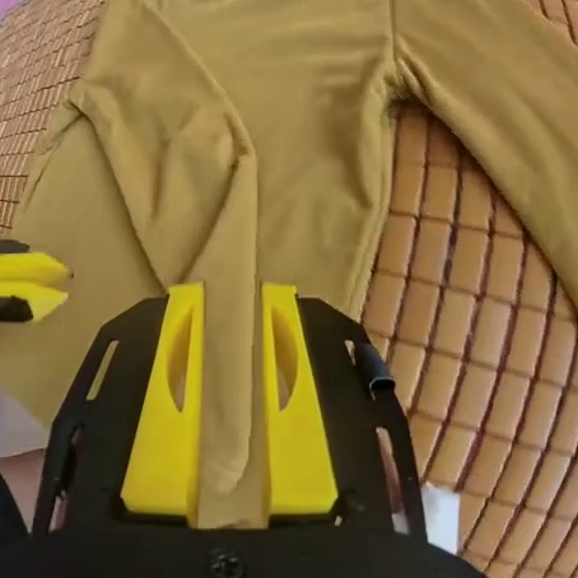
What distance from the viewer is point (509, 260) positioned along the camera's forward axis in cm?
21.6

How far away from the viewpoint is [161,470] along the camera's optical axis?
60mm

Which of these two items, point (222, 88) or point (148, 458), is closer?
point (148, 458)

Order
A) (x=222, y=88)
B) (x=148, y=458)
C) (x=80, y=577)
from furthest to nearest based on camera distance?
(x=222, y=88), (x=148, y=458), (x=80, y=577)

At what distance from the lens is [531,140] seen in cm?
21.5

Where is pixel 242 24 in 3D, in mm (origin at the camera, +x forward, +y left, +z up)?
(310, 38, 275)

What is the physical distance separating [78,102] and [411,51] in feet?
1.38

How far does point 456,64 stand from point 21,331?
554 mm

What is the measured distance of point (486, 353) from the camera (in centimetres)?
21.5

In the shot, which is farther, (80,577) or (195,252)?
(195,252)

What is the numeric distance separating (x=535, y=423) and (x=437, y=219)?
0.15 m

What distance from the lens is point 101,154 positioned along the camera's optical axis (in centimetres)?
36.0

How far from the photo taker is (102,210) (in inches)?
13.63

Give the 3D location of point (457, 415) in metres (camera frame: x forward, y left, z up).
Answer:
(0.216, -0.113, -0.081)

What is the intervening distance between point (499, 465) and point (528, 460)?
0.068 feet

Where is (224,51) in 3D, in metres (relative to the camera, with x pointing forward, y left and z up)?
(0.313, 0.057, 0.243)

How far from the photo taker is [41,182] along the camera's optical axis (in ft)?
1.32

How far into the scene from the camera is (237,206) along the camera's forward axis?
280mm

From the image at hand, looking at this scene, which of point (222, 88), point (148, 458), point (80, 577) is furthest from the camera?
point (222, 88)

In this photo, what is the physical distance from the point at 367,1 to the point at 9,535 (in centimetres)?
67.7

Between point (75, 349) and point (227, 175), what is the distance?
24.5 cm

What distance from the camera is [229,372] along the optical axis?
0.27 meters
